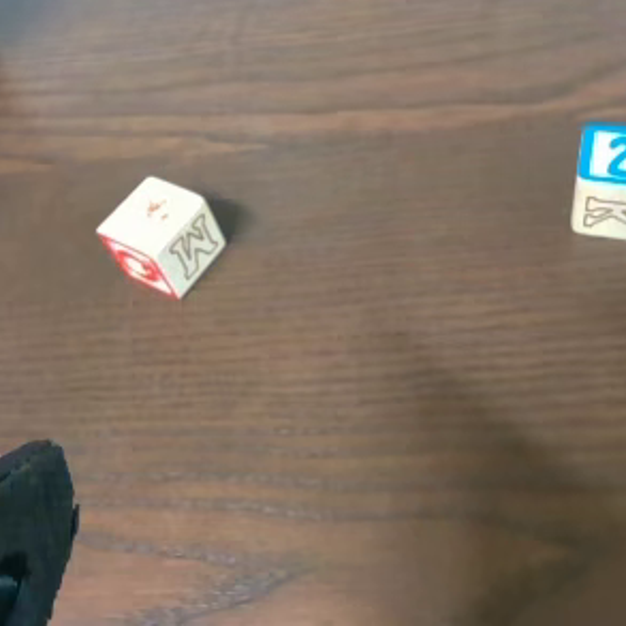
Hey, how wide's the block near (161, 231), in cm?
roughly 4.0 cm
How much distance separates the camera from the block near (161, 231), in cm?
roughly 25.2 cm
